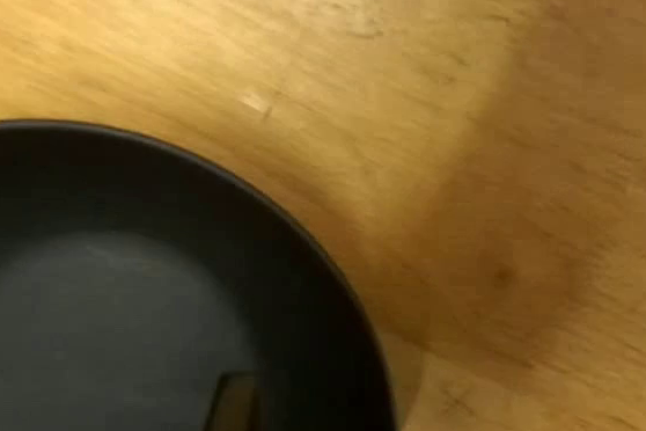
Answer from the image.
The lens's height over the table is 0.27 m.
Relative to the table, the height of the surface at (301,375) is 0.02 m.
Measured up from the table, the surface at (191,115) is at 0.00 m.
